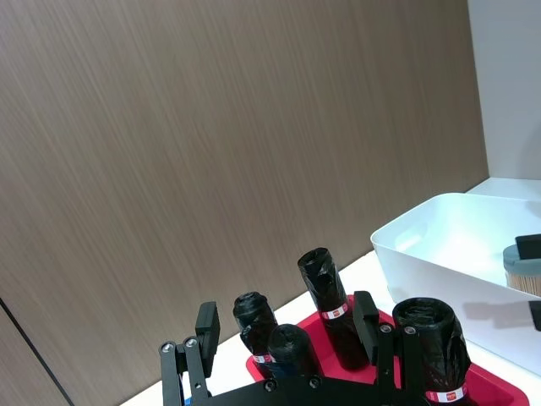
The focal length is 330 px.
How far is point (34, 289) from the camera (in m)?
0.441
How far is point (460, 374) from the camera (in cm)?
26.2
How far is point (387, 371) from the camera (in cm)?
13.9
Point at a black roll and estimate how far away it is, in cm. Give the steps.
Pixel: (316, 264)
Opposite edges: (310, 251), (358, 367)
Apparent size = √((358 − 310)² + (367 − 251)²) = 126 px
Actual size ≈ 16.0 cm
Distance from the camera = focal length × actual size / apparent size = 330 × 16.0 / 126 = 41.9 cm
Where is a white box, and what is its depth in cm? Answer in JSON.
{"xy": [440, 251], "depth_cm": 58.4}
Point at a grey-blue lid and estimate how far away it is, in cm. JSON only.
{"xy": [516, 266], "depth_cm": 41.1}
